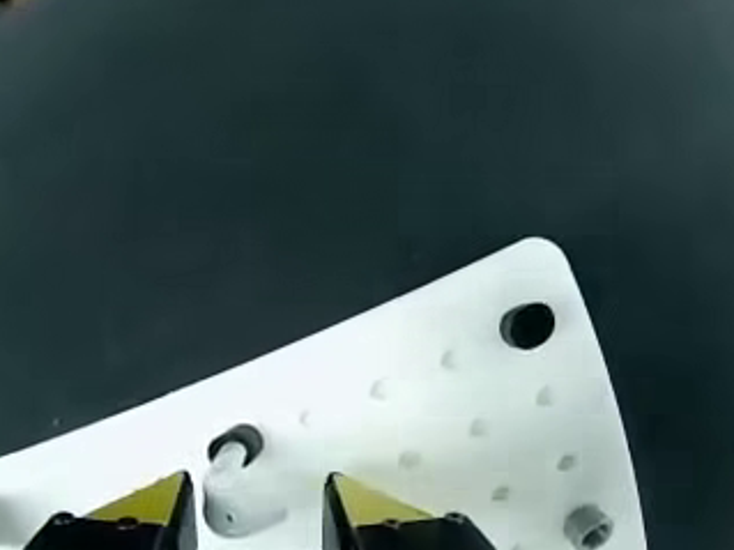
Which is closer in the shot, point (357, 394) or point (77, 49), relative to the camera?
point (357, 394)

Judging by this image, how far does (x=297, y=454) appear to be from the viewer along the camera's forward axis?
0.401 feet

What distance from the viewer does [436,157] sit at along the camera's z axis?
0.14 metres

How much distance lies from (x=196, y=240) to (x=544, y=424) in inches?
4.39

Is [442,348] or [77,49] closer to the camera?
[442,348]

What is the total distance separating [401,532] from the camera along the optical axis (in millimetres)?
81

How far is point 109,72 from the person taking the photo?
144mm

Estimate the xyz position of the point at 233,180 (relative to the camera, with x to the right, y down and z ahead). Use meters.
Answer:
(-0.039, -0.028, 0.138)

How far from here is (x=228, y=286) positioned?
13.4 cm

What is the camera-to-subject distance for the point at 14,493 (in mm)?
122

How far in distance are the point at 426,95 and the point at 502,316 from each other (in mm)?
67

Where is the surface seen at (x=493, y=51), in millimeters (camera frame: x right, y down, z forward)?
(43, -69, 139)

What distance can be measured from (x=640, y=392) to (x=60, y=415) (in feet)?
0.60

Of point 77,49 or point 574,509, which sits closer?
point 574,509

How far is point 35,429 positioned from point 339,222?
0.12 metres

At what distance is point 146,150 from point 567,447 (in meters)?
0.15

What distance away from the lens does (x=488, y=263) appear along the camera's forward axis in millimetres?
126

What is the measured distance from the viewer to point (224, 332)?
0.437 feet

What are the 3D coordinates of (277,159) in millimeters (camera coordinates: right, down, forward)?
(-25, -34, 138)

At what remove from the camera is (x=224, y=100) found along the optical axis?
0.461ft

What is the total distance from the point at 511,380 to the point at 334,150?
0.08 metres
